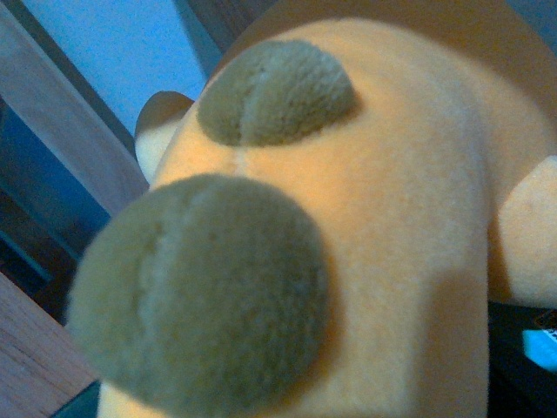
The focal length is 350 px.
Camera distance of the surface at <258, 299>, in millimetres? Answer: Looks like 60 mm.
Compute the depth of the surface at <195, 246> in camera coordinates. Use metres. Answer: Roughly 0.062 m.
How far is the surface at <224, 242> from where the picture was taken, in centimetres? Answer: It's 6.3 cm away.
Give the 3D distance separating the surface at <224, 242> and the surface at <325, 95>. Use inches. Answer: Estimated: 1.3 in.
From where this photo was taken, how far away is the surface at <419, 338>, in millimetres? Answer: That's 63 mm.
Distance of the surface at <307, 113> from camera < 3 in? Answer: yes
